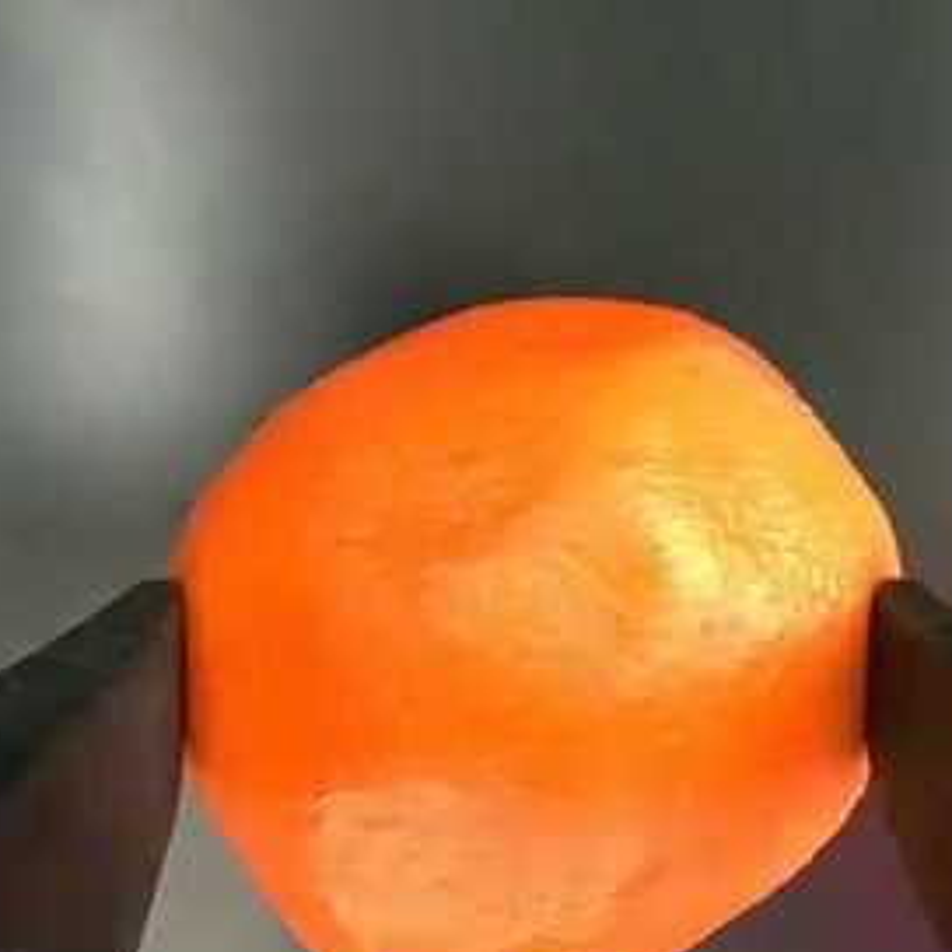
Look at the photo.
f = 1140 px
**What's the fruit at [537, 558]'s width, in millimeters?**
66 millimeters or so.

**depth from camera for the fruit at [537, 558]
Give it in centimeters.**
Its depth is about 9 centimeters.

